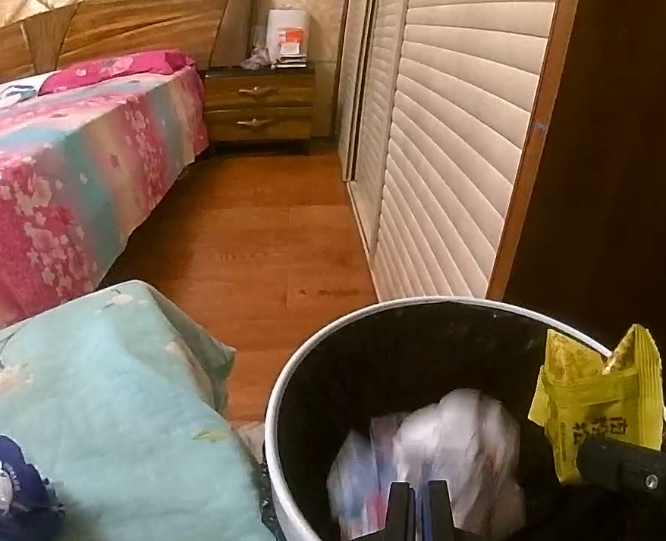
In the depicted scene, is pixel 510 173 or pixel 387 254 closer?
pixel 510 173

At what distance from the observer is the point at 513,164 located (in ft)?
1.422

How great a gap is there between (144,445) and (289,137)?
1.838 m

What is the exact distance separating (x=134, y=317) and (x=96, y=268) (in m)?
0.698

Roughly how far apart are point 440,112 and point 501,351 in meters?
0.503

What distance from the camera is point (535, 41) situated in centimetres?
38.1

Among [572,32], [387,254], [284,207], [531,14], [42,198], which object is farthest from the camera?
[284,207]

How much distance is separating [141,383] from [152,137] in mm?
1230

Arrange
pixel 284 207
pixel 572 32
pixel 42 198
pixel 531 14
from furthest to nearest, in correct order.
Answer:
pixel 284 207 > pixel 42 198 > pixel 531 14 > pixel 572 32

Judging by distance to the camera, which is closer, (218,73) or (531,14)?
(531,14)

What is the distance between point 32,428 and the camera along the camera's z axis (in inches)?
8.51

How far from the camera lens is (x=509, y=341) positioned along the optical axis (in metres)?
0.263

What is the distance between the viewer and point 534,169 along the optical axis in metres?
0.321

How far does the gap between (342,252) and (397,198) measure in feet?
1.310

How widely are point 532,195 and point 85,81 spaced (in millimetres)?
1781

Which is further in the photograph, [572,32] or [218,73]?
[218,73]

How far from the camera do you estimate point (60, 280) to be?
75.3cm

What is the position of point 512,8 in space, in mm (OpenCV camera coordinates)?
(168, -288, 425)

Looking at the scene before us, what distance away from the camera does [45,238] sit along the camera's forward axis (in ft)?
2.398

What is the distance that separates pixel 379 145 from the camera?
1.137 m

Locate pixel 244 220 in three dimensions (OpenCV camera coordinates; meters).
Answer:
(-0.278, -0.164, 1.483)

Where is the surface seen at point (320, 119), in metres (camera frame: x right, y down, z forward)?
(-0.073, -0.671, 2.042)

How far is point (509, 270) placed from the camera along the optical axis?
360 mm
